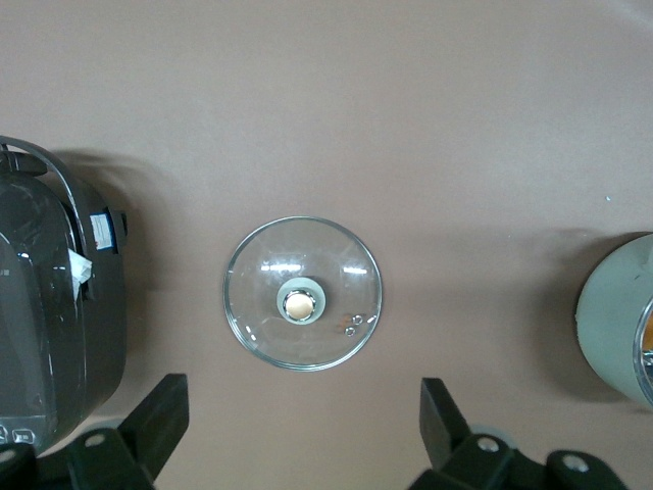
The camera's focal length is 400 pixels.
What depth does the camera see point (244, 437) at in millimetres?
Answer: 638 mm
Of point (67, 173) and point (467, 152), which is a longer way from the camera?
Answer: point (467, 152)
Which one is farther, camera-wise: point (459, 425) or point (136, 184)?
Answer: point (136, 184)
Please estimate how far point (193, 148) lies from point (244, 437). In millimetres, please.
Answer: 461 mm
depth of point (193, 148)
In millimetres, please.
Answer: 579 mm
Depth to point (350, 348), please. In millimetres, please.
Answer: 613 mm
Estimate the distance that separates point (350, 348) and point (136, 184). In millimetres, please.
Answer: 408 mm
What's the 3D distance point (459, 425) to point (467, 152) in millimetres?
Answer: 521 mm
